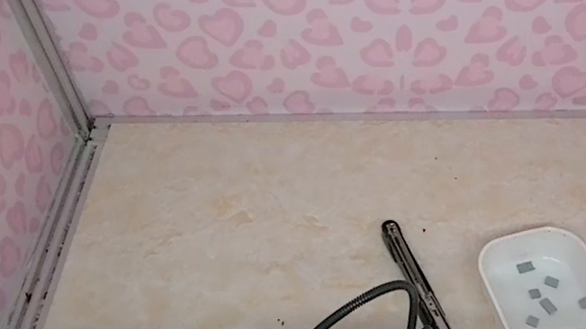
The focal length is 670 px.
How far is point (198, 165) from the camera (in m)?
1.18
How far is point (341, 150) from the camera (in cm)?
119.0
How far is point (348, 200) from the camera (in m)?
1.11
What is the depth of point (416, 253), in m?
1.03
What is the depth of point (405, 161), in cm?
117.5
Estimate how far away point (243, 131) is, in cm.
122.3
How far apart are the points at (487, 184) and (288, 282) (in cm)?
37.3
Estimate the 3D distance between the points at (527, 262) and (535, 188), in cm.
16.2
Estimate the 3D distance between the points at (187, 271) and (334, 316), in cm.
44.4
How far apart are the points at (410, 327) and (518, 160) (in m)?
0.51
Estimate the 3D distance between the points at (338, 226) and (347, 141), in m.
0.18
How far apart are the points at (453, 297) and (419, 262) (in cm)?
7.7
